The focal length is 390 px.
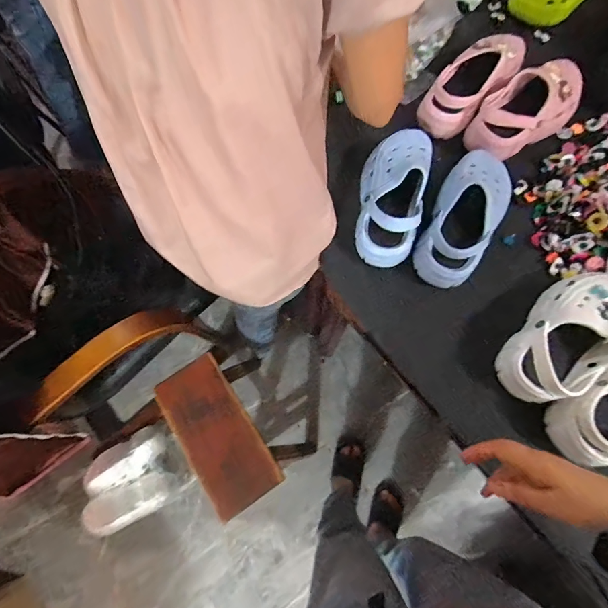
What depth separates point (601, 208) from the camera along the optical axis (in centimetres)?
66.0

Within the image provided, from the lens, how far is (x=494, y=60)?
27.55 inches

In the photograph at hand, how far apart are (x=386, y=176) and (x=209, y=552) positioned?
4.032 feet

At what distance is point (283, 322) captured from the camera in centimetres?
136.5

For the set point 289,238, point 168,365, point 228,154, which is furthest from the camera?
point 168,365

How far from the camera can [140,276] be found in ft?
3.433

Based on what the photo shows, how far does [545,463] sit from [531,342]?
0.220 meters

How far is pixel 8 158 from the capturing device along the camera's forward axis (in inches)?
37.94

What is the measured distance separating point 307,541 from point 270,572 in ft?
0.468

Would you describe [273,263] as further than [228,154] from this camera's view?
Yes

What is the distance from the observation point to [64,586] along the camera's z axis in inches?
48.03

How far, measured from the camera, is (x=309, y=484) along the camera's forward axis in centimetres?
129.7

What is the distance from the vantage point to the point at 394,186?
0.642 m

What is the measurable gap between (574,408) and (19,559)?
1.562 metres

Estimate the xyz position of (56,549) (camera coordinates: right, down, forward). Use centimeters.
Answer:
(-79.8, 78.6, 123.2)

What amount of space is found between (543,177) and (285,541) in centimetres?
122.9

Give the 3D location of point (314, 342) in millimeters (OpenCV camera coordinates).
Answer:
(32, 138, 1395)

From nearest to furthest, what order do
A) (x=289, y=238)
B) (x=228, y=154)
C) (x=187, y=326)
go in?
(x=228, y=154), (x=289, y=238), (x=187, y=326)

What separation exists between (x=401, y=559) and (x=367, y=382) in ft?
1.789

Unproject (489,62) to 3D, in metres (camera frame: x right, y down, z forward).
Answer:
(0.338, -0.443, 0.705)

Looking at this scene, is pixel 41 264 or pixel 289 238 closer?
pixel 289 238

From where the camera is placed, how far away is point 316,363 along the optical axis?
140.7 centimetres

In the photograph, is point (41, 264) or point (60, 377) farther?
point (41, 264)
